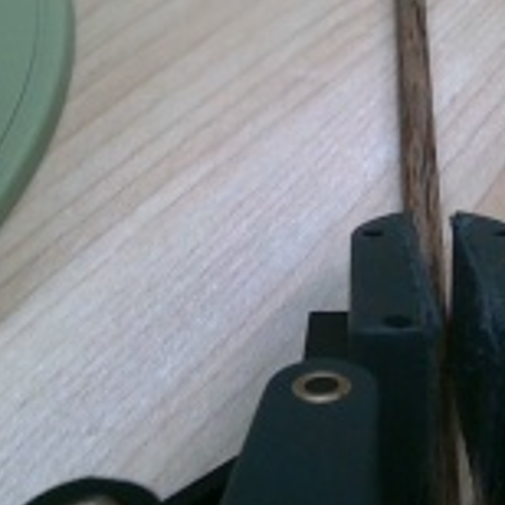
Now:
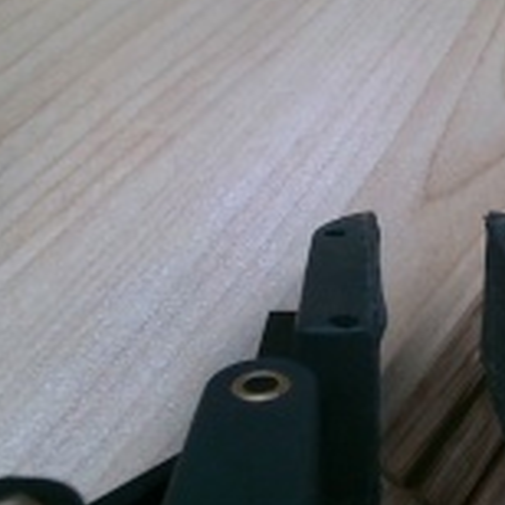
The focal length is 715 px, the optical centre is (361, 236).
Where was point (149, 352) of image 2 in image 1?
[299, 296]
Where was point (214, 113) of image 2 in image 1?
[367, 64]
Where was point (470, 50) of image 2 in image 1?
out of view
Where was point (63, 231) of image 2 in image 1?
[214, 168]
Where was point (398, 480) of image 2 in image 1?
out of view
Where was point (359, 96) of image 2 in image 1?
out of view
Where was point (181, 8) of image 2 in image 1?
out of view
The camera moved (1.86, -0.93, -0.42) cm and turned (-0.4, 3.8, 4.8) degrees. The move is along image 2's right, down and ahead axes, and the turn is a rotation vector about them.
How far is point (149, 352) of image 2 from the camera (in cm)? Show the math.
Same point in image 1: (299, 296)
Lens distortion: small
Without the rotation = (299, 296) rotated by (0.4, -3.8, -4.8) degrees = (256, 298)
Shift in x = 256 - 149 = 107 px
Pixels from centre = 256 - 361 = -105 px
Depth = (focal length * move right - pixels from centre * move ahead) / shift = (715 * 1.86 - (-105) * (-0.42)) / 107 = (1329.9 - 44.1) / 107 = 1285.8 / 107 = 12.0 cm
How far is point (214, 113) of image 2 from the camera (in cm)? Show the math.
Same point in image 1: (367, 64)
Lens distortion: small
Without the rotation = (367, 64) rotated by (0.4, -3.8, -4.8) degrees = (305, 60)
Shift in x = 305 - 214 = 91 px
Pixels from centre = 305 - 361 = -56 px
Depth = (focal length * move right - pixels from centre * move ahead) / shift = (715 * 1.86 - (-56) * (-0.42)) / 91 = (1329.9 - 23.52) / 91 = 1306.38 / 91 = 14.4 cm
